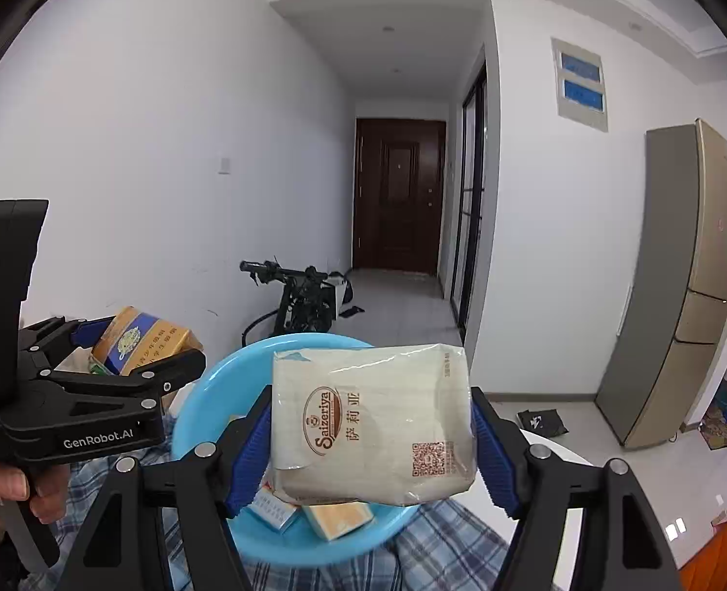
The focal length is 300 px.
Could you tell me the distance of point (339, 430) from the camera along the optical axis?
3.63 inches

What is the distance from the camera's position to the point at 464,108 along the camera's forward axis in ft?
8.23

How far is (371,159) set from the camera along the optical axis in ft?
12.50

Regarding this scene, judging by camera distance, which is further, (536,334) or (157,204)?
(536,334)

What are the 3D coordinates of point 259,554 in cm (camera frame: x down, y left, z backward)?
(22.2, 9.3, -17.5)

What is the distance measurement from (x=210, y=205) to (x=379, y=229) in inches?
123.42

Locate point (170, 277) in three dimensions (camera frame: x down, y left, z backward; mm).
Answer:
(-80, 736, -972)

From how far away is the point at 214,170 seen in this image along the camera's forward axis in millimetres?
1139

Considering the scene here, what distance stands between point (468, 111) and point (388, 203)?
5.898 ft

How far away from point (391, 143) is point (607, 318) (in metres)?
3.40

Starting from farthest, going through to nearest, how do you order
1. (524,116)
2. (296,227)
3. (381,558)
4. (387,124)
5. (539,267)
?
1. (387,124)
2. (296,227)
3. (539,267)
4. (524,116)
5. (381,558)

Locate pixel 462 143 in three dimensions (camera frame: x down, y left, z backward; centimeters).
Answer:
(-158.2, -100.5, -269.0)

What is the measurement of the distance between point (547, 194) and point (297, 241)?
5.805 ft

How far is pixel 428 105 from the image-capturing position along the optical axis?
3.38 m

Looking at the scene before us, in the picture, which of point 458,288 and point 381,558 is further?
point 458,288

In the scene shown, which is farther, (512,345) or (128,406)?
(512,345)

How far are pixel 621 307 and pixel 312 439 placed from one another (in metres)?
1.93

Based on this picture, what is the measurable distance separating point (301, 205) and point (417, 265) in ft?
7.71

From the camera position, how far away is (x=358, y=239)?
4.22 metres

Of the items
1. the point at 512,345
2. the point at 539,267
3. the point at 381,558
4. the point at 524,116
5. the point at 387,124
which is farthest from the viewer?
the point at 387,124

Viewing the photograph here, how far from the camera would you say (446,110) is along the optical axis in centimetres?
336.1

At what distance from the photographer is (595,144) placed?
103.9 centimetres

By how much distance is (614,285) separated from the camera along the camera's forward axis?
4.081 ft
